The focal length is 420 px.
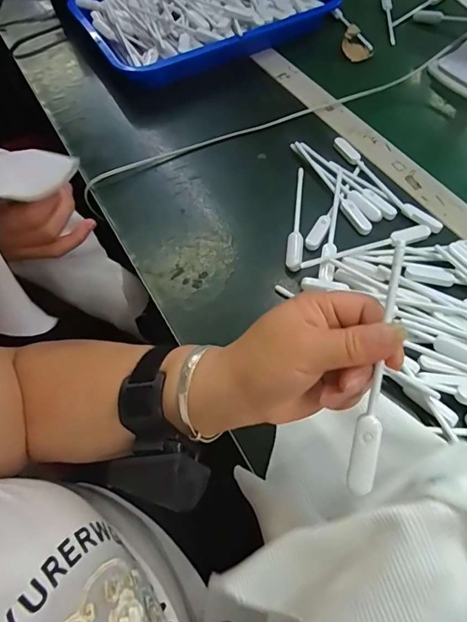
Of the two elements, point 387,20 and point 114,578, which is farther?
point 387,20

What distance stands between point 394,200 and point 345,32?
0.33m

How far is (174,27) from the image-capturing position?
576mm

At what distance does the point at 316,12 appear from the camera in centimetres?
56.7

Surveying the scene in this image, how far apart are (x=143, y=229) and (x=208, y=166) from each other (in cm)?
11.6

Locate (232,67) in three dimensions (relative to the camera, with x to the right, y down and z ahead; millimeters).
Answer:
(-1, -362, 590)

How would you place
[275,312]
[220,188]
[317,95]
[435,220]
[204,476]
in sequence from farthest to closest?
[317,95] → [220,188] → [435,220] → [204,476] → [275,312]

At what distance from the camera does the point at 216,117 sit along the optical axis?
0.53m

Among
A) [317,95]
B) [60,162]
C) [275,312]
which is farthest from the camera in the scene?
[317,95]

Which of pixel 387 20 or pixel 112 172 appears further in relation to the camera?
pixel 387 20

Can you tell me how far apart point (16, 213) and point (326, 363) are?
25.9 cm

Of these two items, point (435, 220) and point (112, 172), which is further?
point (112, 172)

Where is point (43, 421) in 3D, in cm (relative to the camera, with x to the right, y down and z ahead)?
(-13.6, 7.8, 32.0)

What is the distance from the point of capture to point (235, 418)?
26.9cm

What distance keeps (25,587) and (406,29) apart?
801mm

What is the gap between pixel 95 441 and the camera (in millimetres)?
313

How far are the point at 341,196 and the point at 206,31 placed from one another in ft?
1.12

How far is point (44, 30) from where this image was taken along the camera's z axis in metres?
0.66

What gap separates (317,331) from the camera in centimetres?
23.7

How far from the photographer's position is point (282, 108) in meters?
0.52

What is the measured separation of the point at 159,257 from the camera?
0.42 meters

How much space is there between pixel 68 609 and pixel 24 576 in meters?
0.03

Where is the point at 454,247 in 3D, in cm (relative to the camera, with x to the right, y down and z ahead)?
(20.8, -6.1, 37.7)
